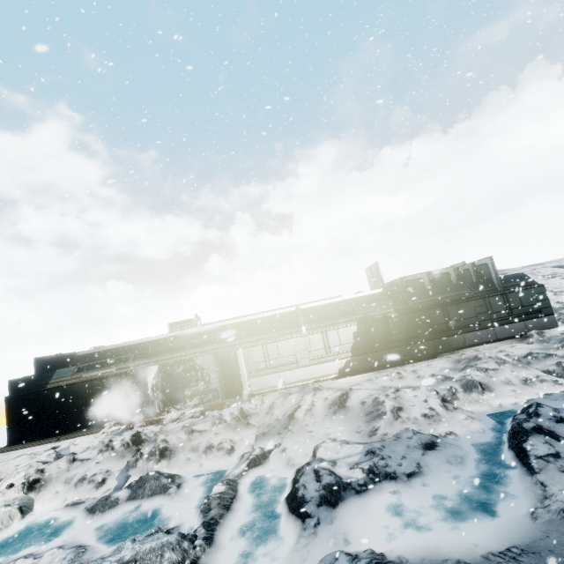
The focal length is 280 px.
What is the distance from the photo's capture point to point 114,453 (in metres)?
12.1

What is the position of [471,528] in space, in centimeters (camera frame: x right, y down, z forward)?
(393, 512, 586)

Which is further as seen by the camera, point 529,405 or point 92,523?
point 529,405

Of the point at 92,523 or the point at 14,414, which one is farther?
the point at 14,414

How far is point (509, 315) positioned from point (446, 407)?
9.58 meters

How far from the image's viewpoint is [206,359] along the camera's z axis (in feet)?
52.9

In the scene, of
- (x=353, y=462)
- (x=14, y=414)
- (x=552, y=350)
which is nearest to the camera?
(x=353, y=462)

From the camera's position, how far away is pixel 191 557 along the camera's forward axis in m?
6.23

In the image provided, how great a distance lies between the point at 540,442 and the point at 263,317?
14694 mm

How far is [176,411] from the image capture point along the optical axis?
15.6 m

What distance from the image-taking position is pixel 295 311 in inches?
768

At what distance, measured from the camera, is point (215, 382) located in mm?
16109

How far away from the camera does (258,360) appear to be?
16453 mm

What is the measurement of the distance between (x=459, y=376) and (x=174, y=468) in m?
12.3

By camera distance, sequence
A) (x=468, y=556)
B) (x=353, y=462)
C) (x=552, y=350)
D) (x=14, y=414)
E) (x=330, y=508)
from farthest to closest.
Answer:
1. (x=14, y=414)
2. (x=552, y=350)
3. (x=353, y=462)
4. (x=330, y=508)
5. (x=468, y=556)

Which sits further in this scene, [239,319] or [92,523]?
[239,319]

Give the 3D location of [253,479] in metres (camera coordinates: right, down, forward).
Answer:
(-0.96, 6.63, 9.45)

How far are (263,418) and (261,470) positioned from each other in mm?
3716

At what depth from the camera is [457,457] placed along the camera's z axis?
7.97m

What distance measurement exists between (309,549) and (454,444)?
5.53m

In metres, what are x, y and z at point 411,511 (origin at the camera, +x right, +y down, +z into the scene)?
(3.05, 5.42, 6.66)

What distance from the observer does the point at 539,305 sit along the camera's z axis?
1639 cm

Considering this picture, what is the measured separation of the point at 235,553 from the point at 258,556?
58 cm
